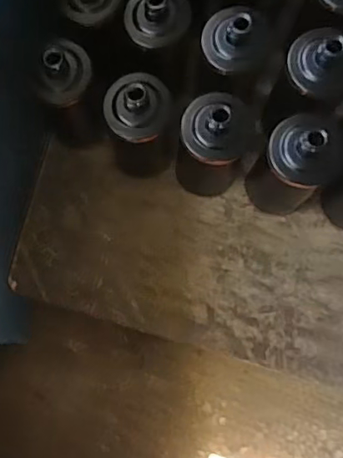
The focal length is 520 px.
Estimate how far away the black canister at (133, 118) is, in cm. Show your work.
Edges: (137, 72), (137, 177)
Real span: about 13.4 cm
Span in the image = 177 - 72 = 105 px
Depth = focal length * real span / span in the image = 520 * 13.4 / 105 = 66.4 cm
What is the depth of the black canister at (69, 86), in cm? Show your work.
Edges: (58, 38), (74, 147)
Real span: about 14.4 cm
Span in the image = sqrt((74 - 58)^2 + (147 - 38)^2) = 110 px
Depth = focal length * real span / span in the image = 520 * 14.4 / 110 = 68.1 cm
